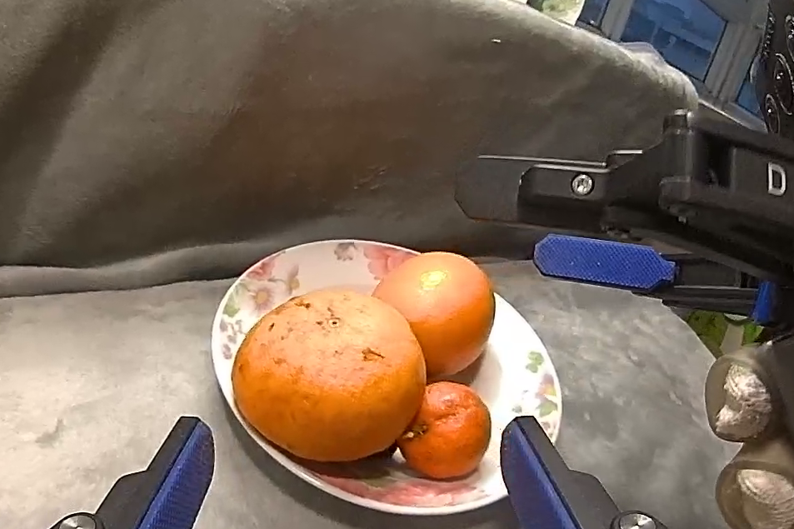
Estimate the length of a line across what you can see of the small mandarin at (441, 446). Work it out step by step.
Real size ≈ 4.2 cm
Edges: (424, 478), (473, 389)
Apparent size = √((473 − 424)² + (478 − 389)²) = 102 px
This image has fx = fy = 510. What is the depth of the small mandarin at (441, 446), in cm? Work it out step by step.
Depth = focal length × real size ÷ apparent size = 510 × 4.2 ÷ 102 = 21.0 cm
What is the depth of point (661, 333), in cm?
37.4
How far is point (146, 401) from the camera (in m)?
0.220
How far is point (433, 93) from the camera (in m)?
0.288
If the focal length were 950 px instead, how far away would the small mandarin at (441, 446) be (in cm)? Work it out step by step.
Depth = focal length × real size ÷ apparent size = 950 × 4.2 ÷ 102 = 39.1 cm
